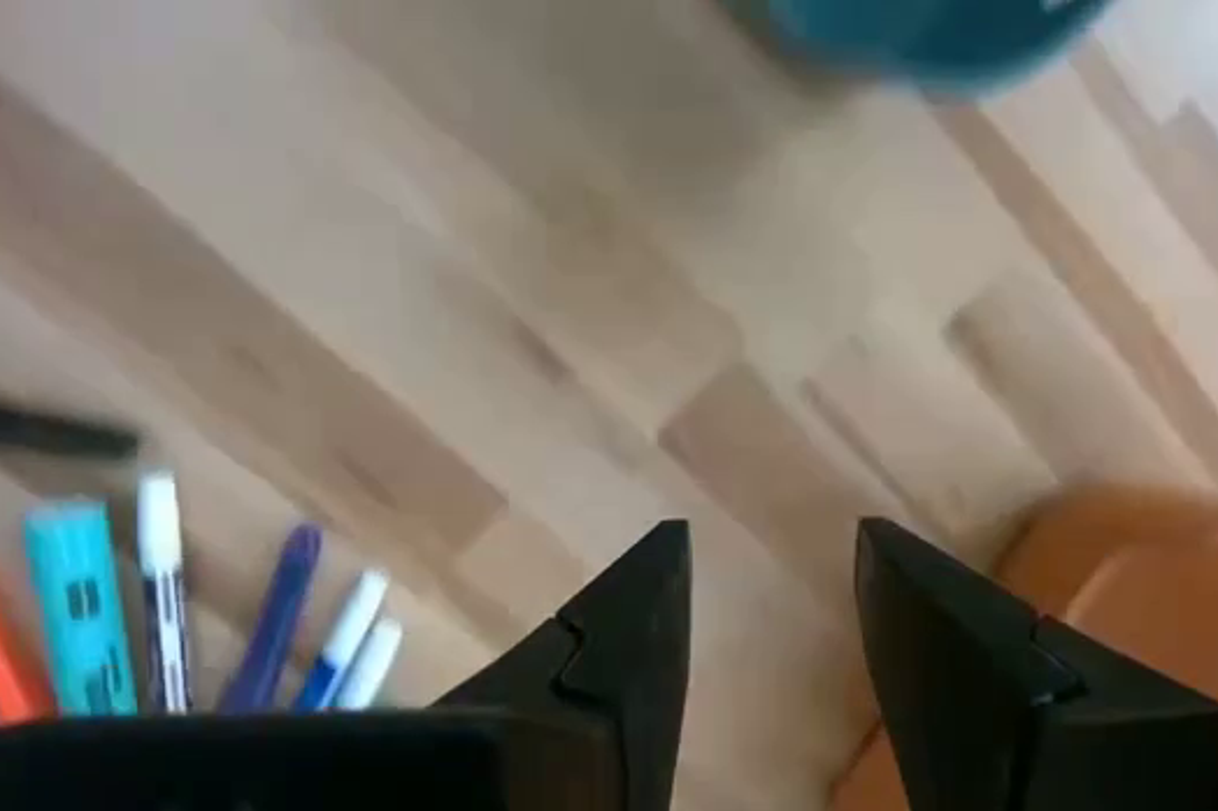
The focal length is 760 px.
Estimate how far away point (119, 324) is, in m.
0.204
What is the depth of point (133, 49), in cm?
19.0
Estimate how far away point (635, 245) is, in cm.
22.7
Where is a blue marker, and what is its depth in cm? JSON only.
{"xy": [326, 675], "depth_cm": 23.5}
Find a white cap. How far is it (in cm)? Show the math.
Location: (161, 542)
Opposite edges: (159, 472), (159, 572)
Apparent span = 572 − 472 = 100 px
True span ≈ 2.9 cm
Distance from the camera = focal length × true span / apparent span = 760 × 2.9 / 100 = 22.0 cm
